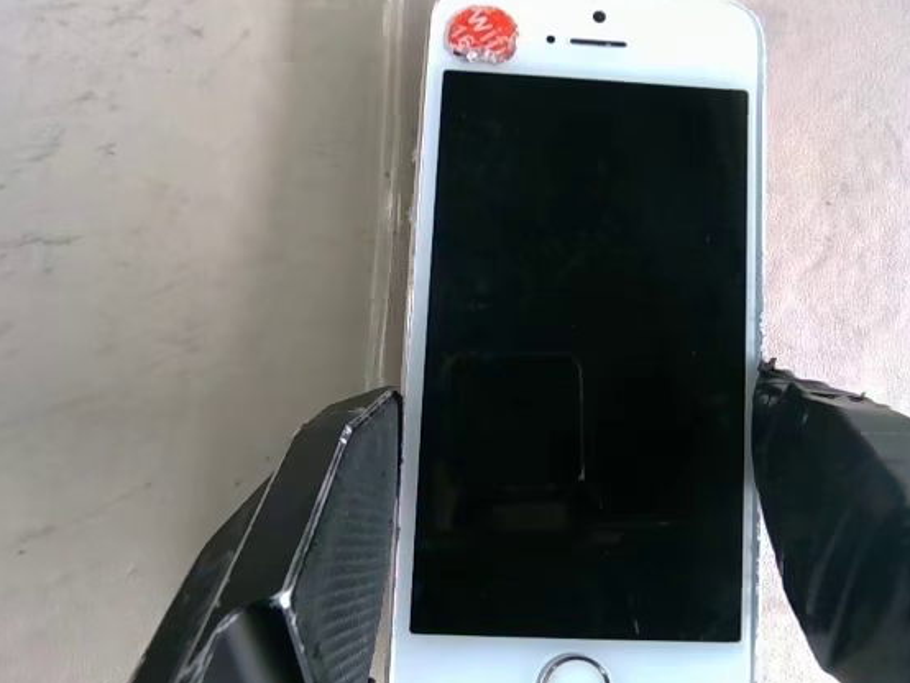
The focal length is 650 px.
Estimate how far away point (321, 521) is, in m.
0.06
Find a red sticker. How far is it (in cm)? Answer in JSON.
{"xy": [480, 35], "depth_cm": 10.4}
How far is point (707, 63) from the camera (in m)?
0.10
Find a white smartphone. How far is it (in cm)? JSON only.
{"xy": [575, 557], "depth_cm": 9.4}
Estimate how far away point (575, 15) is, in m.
0.10
